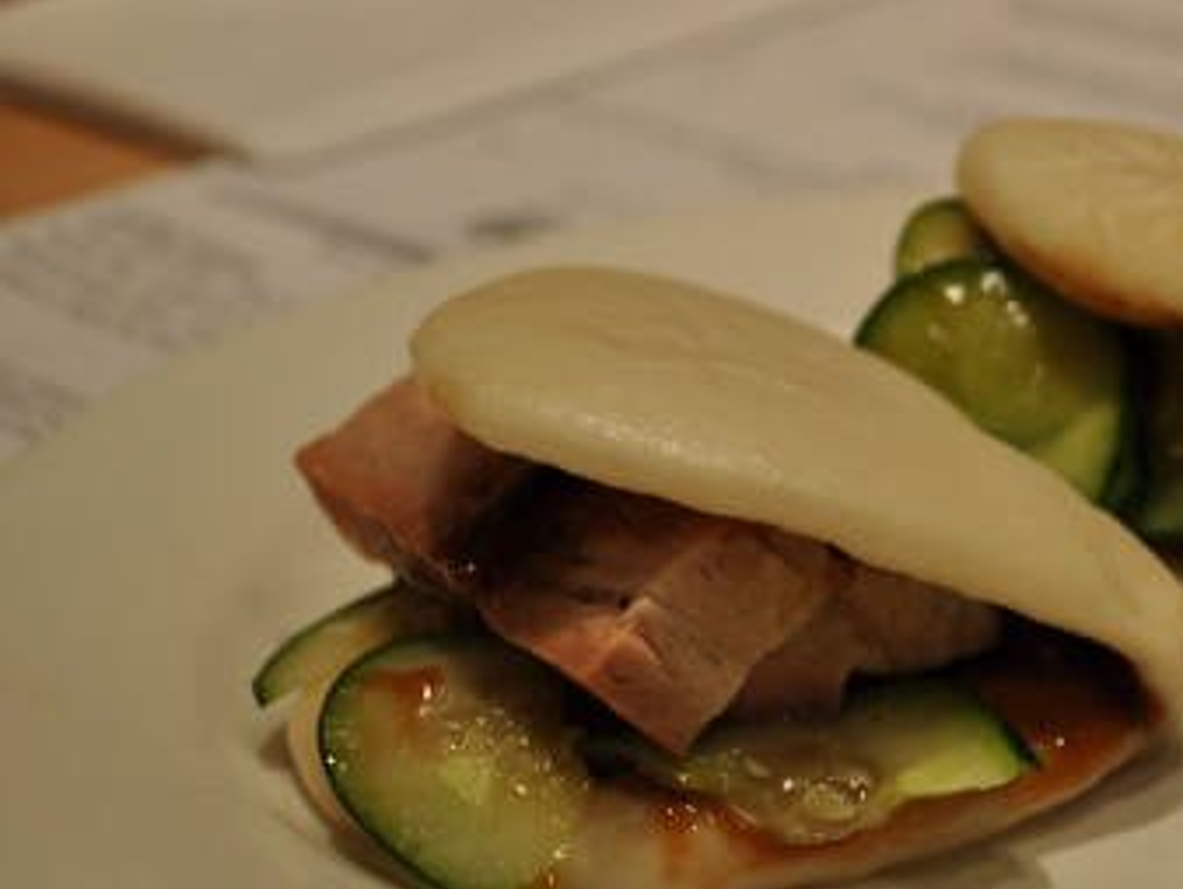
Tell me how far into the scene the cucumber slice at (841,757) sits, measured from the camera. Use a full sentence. The camera sees the cucumber slice at (841,757) at a depth of 0.459 m.
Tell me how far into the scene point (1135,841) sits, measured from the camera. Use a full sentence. The camera sees point (1135,841) at a depth of 0.466 m.
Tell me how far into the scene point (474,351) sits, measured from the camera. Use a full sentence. The camera sees point (474,351) at a depth of 0.449 m.
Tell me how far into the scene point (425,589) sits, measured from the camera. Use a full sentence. The camera sees point (425,589) at a depth of 0.475 m.
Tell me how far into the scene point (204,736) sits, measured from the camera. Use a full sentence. The camera sees point (204,736) at a depth of 0.462 m.
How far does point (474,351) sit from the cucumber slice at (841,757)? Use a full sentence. distance from the cucumber slice at (841,757) to point (474,351) is roughly 0.057 m
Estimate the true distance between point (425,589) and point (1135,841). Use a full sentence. A straight line from point (425,589) to point (1135,841) would be 0.081 m long.
